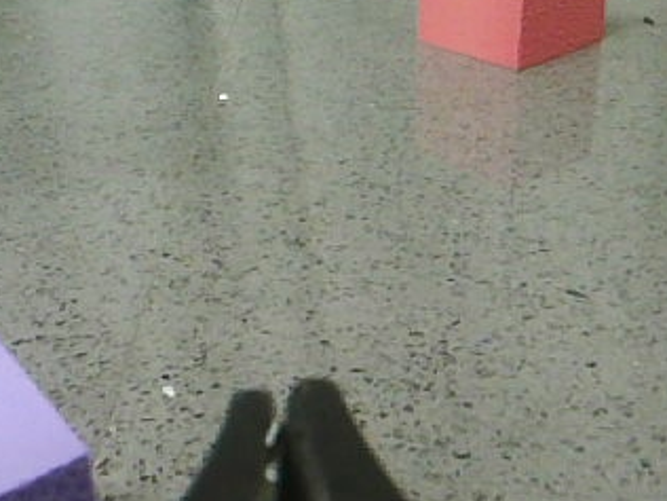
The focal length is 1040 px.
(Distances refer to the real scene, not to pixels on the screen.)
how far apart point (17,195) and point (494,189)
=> About 6.5 in.
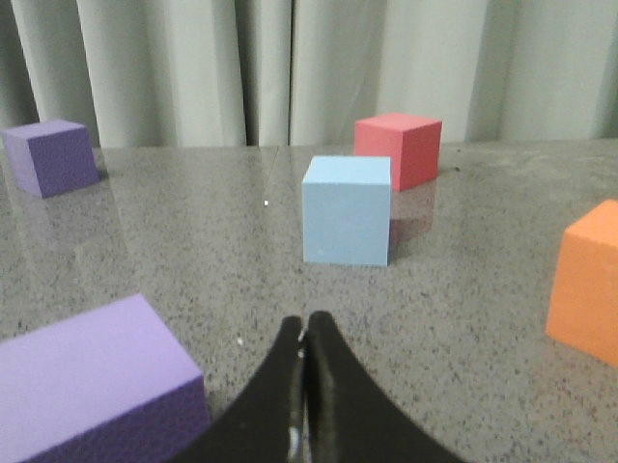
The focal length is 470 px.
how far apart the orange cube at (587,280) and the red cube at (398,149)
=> About 9.5 in.
